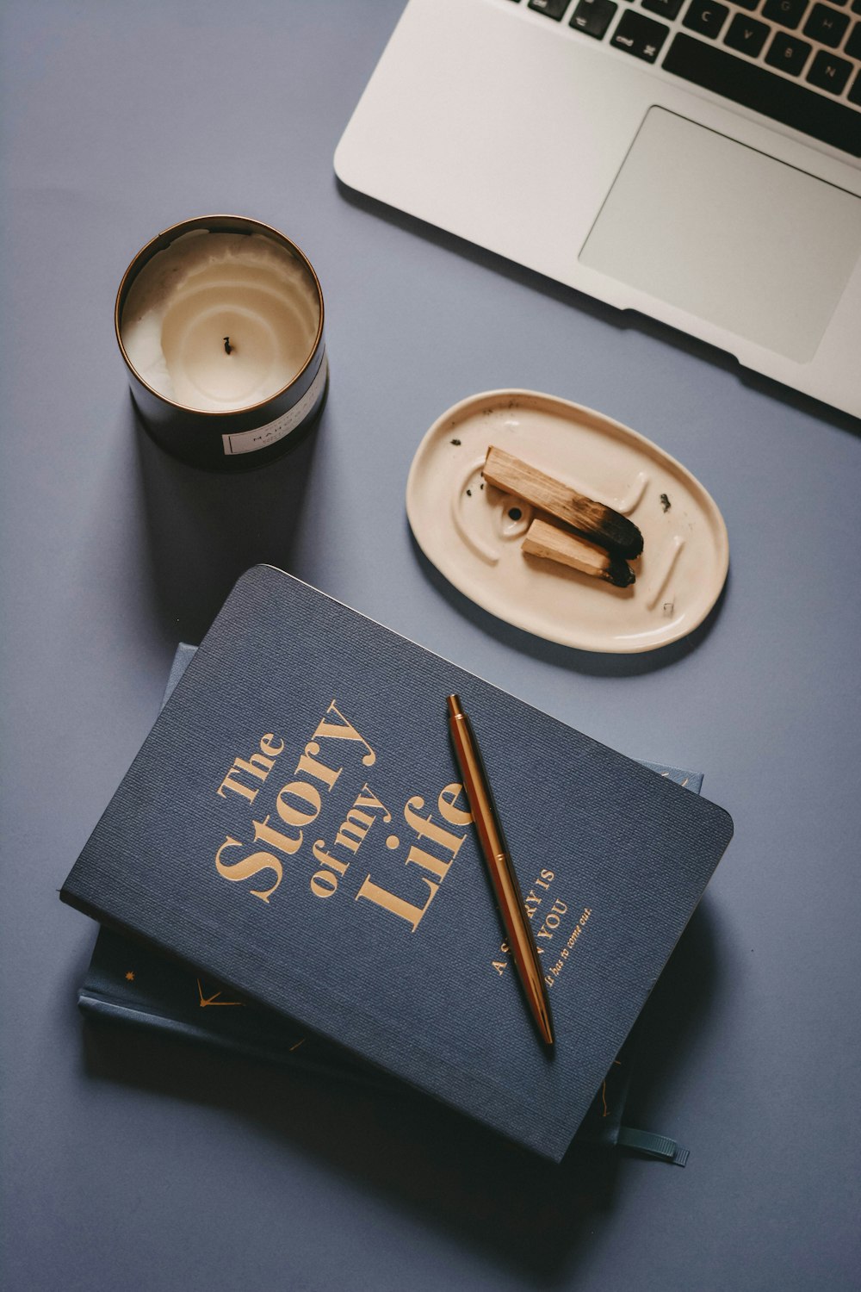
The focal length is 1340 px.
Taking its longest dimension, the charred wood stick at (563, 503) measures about 7.4 centimeters.
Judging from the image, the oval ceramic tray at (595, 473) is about 13.9 centimeters long.
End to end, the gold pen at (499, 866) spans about 13.7 centimeters.
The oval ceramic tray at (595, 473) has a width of 9.5 centimeters.
